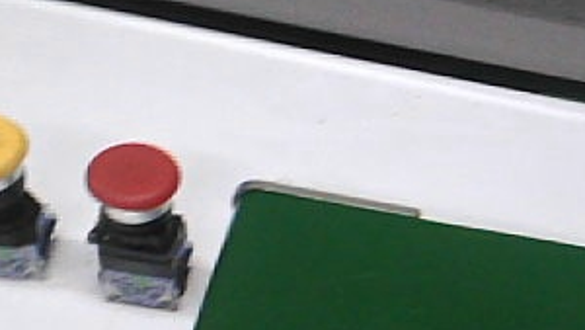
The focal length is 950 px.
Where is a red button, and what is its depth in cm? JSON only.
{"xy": [133, 178], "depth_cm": 39.7}
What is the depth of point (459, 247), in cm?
40.5
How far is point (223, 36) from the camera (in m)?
0.584
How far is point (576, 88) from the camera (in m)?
0.590
